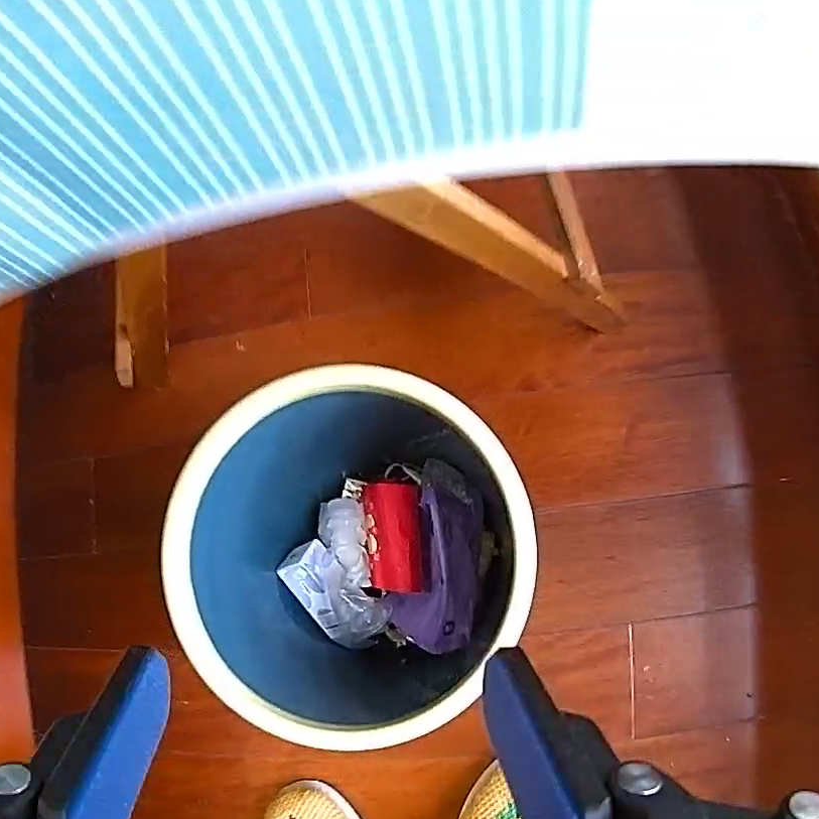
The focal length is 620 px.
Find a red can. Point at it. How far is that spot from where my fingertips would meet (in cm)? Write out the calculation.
Where the fingertips would meet: pixel (332, 659), depth ≈ 12.9 cm
Red can: pixel (396, 535), depth ≈ 51.9 cm
Ahead = object depth - fingertip depth = 51.9 - 12.9 = 39.0 cm
Right of the fingertips ≈ 5.7 cm
Down from the fingertips ≈ 0.3 cm
Distance = √(ahead² + right² + down²) = √(39.0² + 5.7² + 0.3²) = 39.4 cm
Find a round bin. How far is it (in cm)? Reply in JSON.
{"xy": [194, 621], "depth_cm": 39.4}
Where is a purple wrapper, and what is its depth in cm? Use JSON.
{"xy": [449, 560], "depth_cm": 49.1}
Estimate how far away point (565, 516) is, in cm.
57.3
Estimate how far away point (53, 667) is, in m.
0.72
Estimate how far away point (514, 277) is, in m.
0.44
